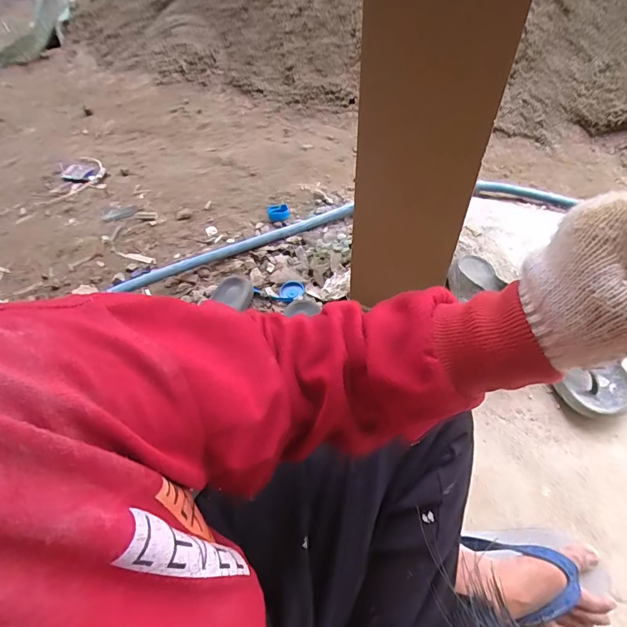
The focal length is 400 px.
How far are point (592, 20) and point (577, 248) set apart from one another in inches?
55.29

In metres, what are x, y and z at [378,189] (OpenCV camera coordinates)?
(0.093, -0.179, 0.573)

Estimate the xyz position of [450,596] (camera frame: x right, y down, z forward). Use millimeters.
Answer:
(137, 282, 393)

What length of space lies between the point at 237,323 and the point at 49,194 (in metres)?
1.194

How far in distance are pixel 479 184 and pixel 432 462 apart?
2.875 ft

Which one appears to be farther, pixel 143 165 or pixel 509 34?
pixel 143 165

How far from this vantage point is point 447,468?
413 millimetres

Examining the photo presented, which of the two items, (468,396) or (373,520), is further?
(373,520)

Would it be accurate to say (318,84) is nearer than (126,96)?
Yes

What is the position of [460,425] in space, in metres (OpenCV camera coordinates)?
(0.157, 0.120, 0.422)

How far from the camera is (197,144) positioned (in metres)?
1.304

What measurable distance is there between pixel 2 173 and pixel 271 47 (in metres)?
0.969

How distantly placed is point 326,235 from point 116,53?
1273 millimetres

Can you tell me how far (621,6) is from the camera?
43.81 inches

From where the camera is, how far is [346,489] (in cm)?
40.0

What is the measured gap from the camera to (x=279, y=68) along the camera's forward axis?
134.3cm

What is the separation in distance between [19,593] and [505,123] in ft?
4.513

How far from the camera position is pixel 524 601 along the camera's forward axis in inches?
16.36

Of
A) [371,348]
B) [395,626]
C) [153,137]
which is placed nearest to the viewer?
[371,348]

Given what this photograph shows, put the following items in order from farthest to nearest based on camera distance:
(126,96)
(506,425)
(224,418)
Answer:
1. (126,96)
2. (506,425)
3. (224,418)

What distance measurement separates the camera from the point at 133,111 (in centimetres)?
146.5

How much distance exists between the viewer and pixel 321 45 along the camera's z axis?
4.460 feet

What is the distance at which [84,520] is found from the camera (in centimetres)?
15.1
